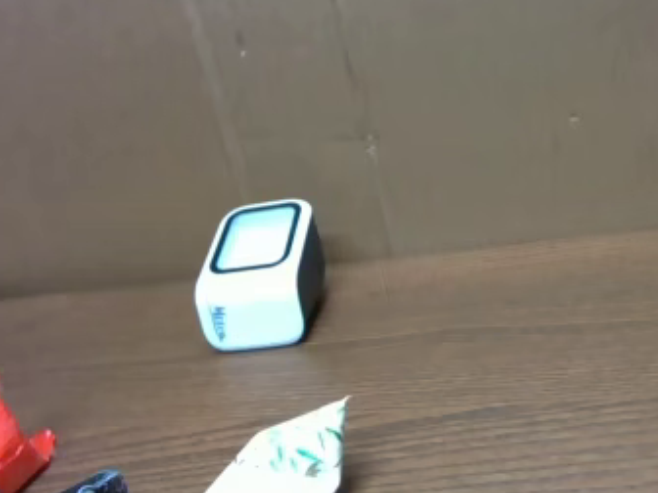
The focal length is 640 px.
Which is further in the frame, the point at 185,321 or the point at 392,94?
the point at 185,321

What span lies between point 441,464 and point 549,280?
0.744 feet

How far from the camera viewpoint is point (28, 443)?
45.9cm

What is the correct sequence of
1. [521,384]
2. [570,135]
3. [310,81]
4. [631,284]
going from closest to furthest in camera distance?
[521,384] → [631,284] → [570,135] → [310,81]

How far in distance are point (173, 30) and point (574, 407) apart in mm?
495

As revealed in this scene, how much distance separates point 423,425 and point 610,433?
11.4cm

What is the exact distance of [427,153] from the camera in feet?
1.98

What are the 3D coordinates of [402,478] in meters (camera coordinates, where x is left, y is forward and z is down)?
(-0.042, 0.356, 0.133)

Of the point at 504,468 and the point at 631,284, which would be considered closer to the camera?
the point at 504,468

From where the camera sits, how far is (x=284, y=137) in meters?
0.64

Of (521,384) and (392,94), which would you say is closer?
(521,384)

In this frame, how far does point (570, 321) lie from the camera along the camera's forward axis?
454 mm

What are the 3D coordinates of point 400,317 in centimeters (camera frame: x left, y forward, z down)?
(-6.1, 53.2, 6.0)

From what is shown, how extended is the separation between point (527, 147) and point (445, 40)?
0.397 ft

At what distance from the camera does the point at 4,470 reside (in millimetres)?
439

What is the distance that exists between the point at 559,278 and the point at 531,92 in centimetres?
16.8

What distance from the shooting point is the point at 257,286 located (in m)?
0.53

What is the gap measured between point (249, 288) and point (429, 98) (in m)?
0.24

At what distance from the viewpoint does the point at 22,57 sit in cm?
69.7

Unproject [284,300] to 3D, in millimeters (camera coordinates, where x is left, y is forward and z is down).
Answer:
(33, 519, 43)

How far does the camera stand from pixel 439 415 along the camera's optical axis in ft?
1.31

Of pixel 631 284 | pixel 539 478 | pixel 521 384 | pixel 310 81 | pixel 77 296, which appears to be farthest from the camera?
pixel 77 296

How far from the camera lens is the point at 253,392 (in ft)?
1.59
